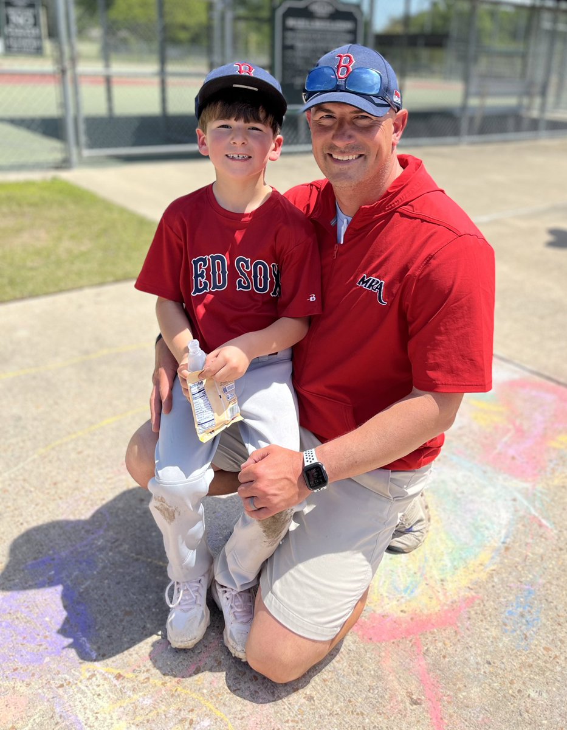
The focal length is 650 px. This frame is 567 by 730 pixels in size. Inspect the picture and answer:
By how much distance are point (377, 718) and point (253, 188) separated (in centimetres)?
166

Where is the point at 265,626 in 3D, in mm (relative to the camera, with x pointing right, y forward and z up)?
(-56, 1996, -799)

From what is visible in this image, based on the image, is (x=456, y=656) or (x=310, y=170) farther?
(x=310, y=170)

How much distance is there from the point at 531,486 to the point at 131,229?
4.67m

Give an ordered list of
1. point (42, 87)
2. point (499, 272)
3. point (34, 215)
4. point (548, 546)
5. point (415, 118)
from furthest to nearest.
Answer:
point (42, 87)
point (415, 118)
point (34, 215)
point (499, 272)
point (548, 546)

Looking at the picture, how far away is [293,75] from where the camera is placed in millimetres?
9594

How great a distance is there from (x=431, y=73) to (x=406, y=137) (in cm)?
1131

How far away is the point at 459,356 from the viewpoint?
6.04 ft

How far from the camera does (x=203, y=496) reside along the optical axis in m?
2.05

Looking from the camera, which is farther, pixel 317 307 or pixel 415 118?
pixel 415 118

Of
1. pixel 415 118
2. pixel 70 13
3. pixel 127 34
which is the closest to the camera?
pixel 70 13

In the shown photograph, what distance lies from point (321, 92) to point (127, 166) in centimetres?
798

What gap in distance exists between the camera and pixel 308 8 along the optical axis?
9.44 m

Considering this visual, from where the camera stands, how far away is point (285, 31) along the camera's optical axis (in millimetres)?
9367

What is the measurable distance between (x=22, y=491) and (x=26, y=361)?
1.28 meters

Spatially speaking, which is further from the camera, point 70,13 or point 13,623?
point 70,13

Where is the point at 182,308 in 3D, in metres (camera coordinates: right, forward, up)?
(-0.36, 2.32, 0.20)

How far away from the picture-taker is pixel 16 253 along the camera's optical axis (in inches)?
216

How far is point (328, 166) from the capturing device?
202 centimetres

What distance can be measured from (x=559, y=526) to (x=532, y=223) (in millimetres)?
5295

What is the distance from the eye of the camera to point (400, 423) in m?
1.90

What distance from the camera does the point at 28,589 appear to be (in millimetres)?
2293

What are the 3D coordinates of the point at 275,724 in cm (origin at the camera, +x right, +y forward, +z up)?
(-2, 184, -101)
